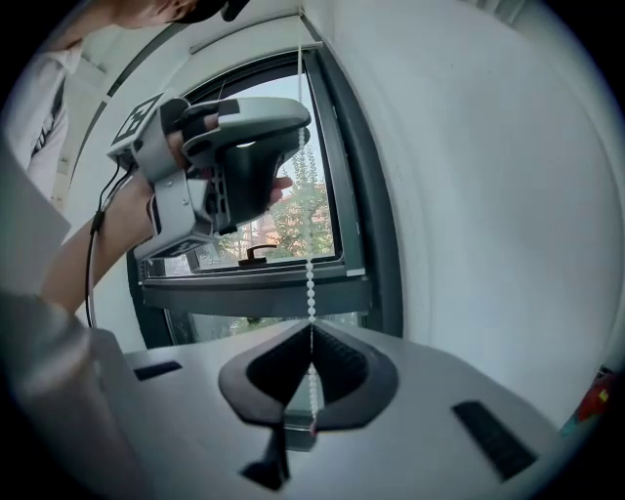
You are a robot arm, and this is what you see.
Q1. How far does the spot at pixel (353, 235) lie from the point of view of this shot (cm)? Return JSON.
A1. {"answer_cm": 25}

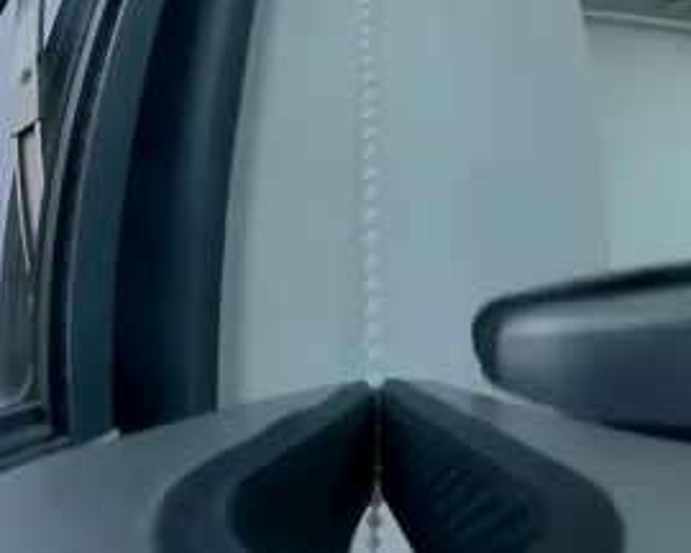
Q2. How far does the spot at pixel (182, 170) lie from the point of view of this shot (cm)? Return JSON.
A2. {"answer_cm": 20}

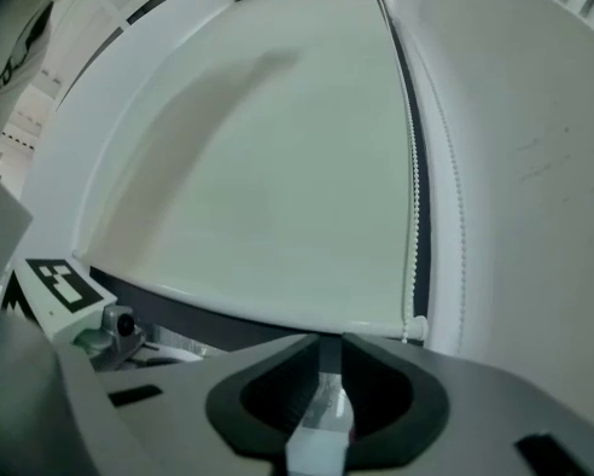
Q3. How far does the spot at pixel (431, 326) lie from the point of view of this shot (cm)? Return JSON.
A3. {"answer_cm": 16}

